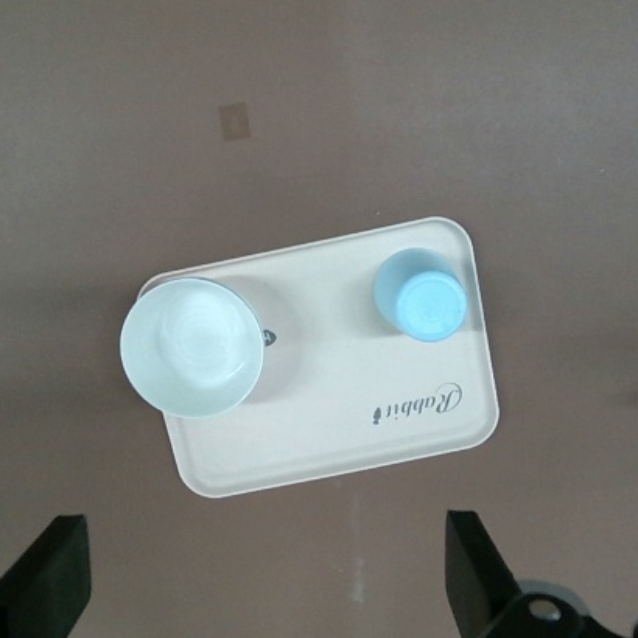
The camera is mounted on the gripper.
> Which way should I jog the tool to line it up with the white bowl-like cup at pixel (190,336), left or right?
left
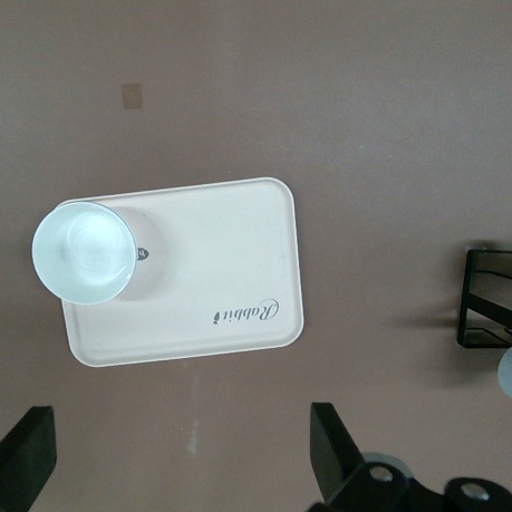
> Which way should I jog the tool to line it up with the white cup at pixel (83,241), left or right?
left
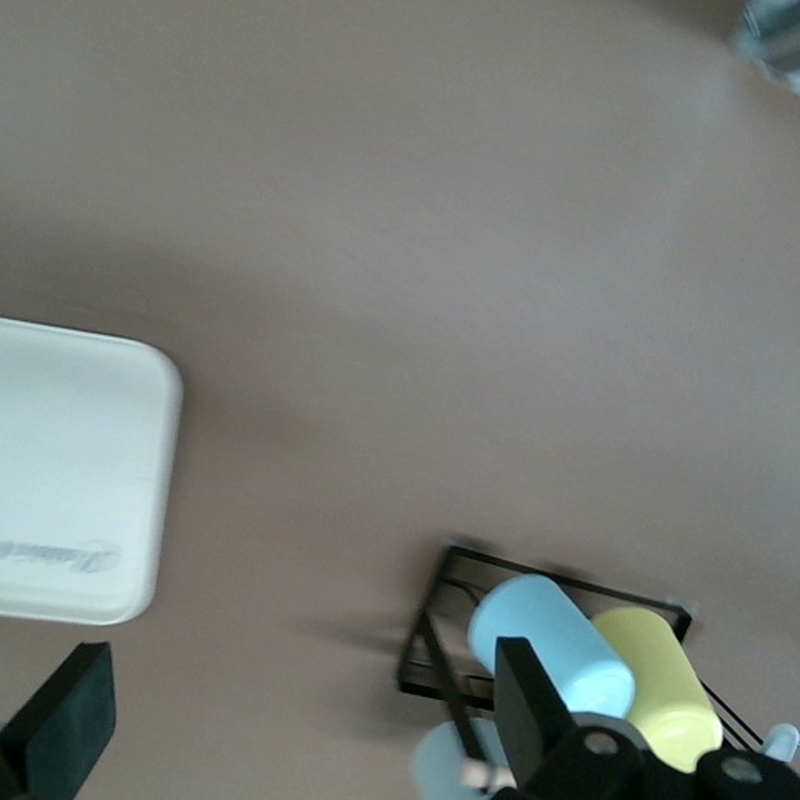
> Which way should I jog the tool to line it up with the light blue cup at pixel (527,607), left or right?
right
